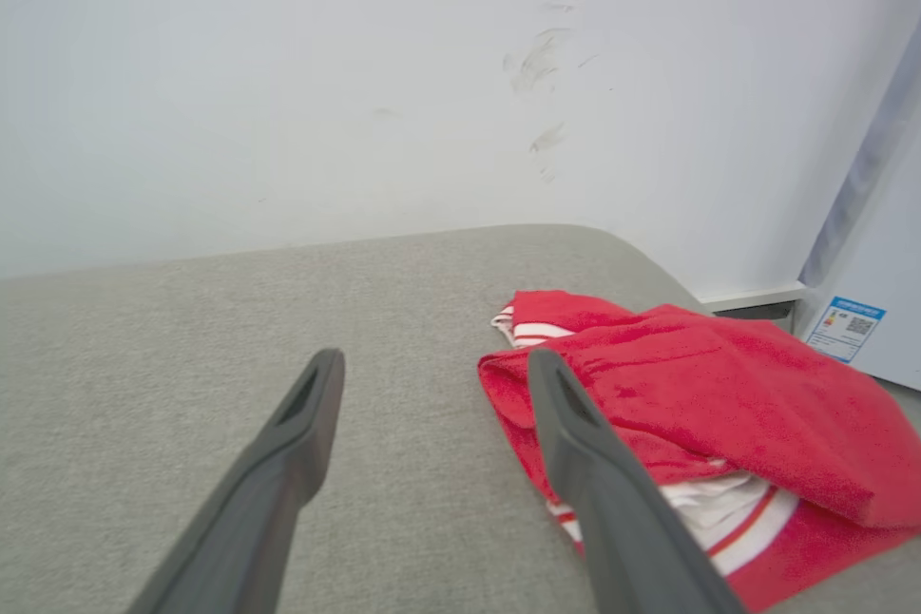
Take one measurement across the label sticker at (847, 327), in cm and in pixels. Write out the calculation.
True size ≈ 7.8 cm
Edge pixels: (824, 312), (866, 340)
Apparent size = √((866 - 824)² + (340 - 312)²) = 50 px
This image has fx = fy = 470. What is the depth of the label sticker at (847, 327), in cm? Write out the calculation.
Depth = focal length · true size / apparent size = 470 · 7.8 / 50 = 73.3 cm
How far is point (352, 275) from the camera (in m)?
0.364
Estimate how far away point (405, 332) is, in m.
0.298
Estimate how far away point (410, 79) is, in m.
0.530
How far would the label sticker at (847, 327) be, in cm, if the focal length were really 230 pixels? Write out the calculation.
Depth = focal length · true size / apparent size = 230 · 7.8 / 50 = 35.9 cm
